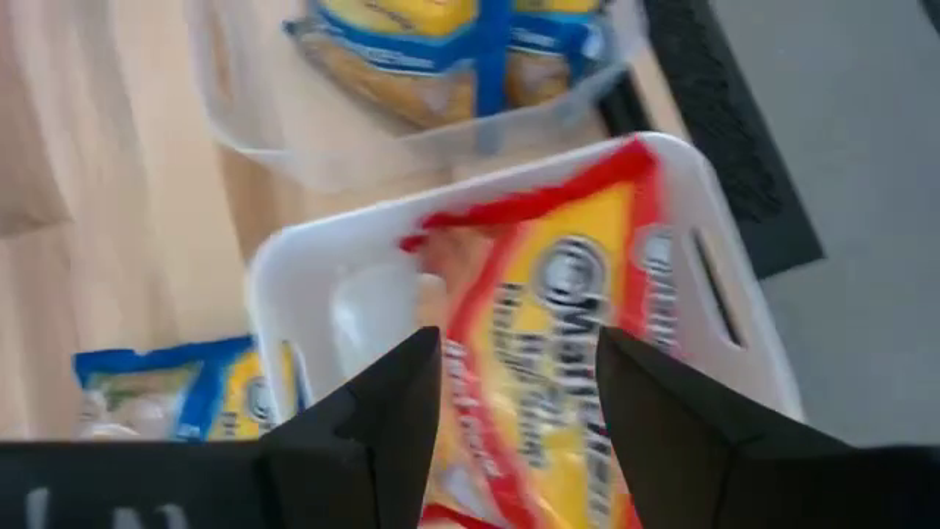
- If you crop this photo from the bottom edge upward, is the packet @ (x=413, y=52) the last of the two to be cut away, compared with the round logo @ (x=569, y=278)?
= yes
- If fog creeps into the image from the top edge, which of the packet @ (x=413, y=52) or the round logo @ (x=569, y=278) is swallowed first?
= the packet
- In the camera's view, which way would the round logo @ (x=569, y=278) need to slide to line up with the packet @ (x=413, y=52): right or left?
= left
- From the camera's view, which of the two is not the leftmost: the round logo @ (x=569, y=278) or the packet @ (x=413, y=52)?
= the round logo
